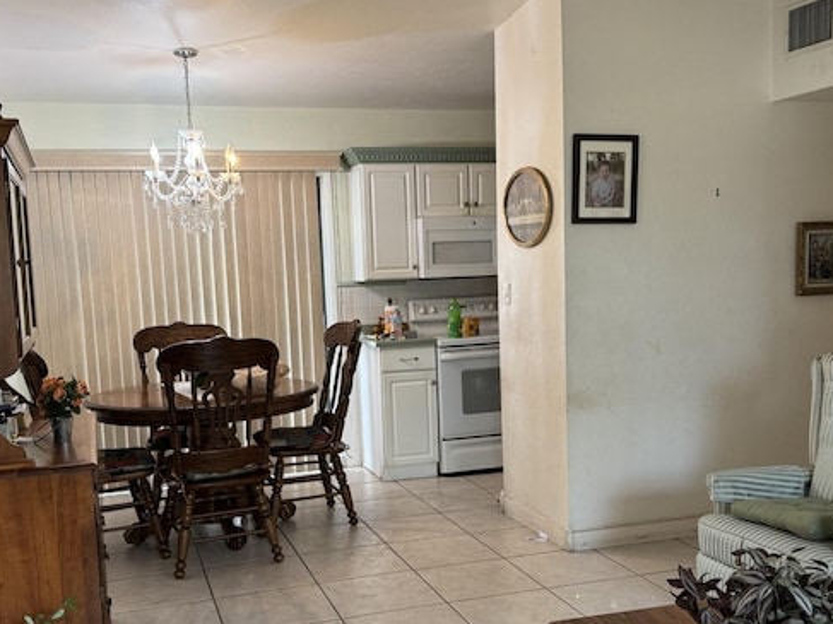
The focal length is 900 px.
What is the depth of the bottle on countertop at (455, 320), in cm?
612.9
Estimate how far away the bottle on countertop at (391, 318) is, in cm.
613.9
